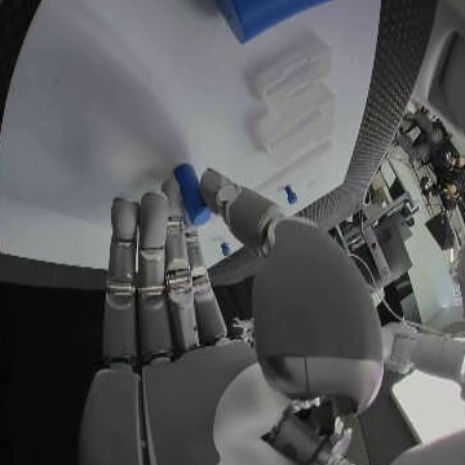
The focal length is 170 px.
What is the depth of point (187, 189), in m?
0.121
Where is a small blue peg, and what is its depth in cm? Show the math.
Location: (191, 193)
Edges: (181, 164), (200, 224)
Size in the image = √((200 - 181)² + (224 - 164)²) = 63 px
Actual size ≈ 4.2 cm
Distance from the camera = focal length × actual size / size in the image = 170 × 4.2 / 63 = 11.3 cm
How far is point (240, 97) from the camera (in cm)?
10.6
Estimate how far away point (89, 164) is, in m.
0.093
